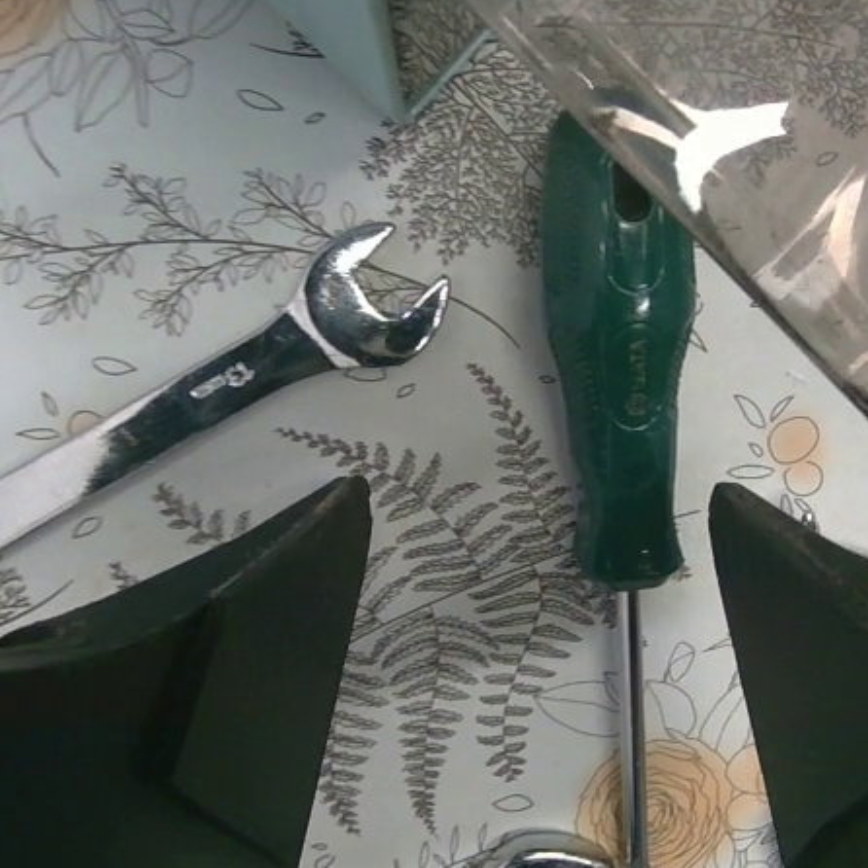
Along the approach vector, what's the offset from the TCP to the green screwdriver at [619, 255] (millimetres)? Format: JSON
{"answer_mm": 29}
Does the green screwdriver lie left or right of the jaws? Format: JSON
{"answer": "right"}
